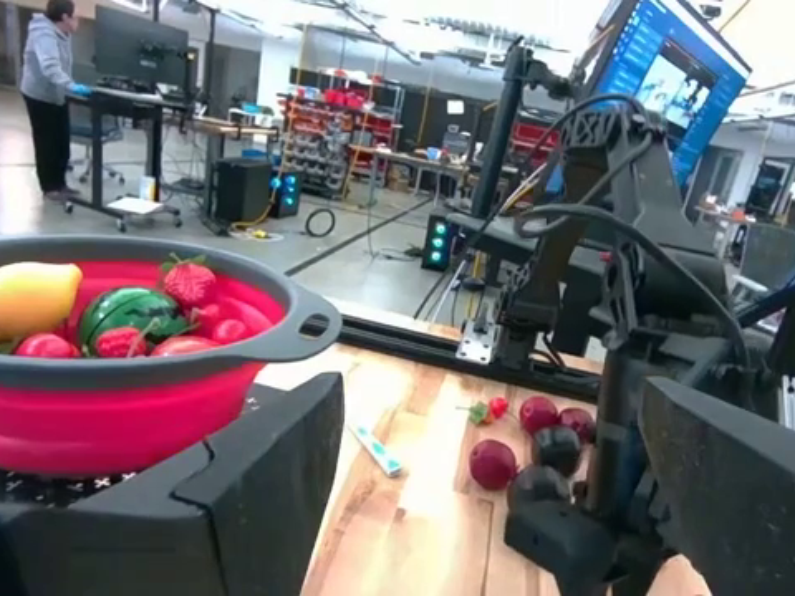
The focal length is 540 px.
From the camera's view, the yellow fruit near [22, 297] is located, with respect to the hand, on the left.
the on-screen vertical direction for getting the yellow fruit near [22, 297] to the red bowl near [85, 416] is down
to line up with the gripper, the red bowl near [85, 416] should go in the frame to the right.
